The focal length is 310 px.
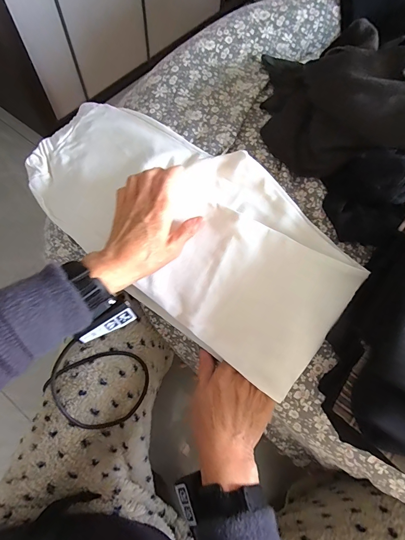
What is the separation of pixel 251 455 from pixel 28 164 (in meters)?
0.483

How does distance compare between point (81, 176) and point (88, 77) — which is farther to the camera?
point (88, 77)

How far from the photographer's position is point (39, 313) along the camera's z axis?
0.282 m

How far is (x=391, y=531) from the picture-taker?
346 millimetres

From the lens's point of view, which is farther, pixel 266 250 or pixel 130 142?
pixel 130 142

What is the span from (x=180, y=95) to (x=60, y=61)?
0.825 m

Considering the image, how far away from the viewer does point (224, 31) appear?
500 mm

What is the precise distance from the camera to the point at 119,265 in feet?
1.059

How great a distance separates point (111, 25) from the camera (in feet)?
3.709

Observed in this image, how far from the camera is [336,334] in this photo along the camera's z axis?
1.191 ft

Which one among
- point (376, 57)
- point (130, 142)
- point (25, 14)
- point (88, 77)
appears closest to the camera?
point (376, 57)

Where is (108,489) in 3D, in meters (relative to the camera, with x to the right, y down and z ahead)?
(-0.116, 0.269, 0.383)

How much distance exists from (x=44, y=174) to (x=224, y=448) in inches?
17.23

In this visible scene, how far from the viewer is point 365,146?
37.1 cm

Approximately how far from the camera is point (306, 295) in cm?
36.0

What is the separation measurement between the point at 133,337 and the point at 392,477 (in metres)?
0.337

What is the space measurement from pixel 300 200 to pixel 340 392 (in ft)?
0.811

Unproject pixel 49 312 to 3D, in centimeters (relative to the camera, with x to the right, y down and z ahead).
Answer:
(-14.0, 3.9, 28.6)

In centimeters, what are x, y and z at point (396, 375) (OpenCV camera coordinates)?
(16.4, 9.0, 26.4)

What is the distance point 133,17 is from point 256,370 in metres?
1.379

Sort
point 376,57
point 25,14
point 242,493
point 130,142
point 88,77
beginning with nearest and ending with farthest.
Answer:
1. point 242,493
2. point 376,57
3. point 130,142
4. point 25,14
5. point 88,77

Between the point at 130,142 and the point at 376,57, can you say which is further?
the point at 130,142

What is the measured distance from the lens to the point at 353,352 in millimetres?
330
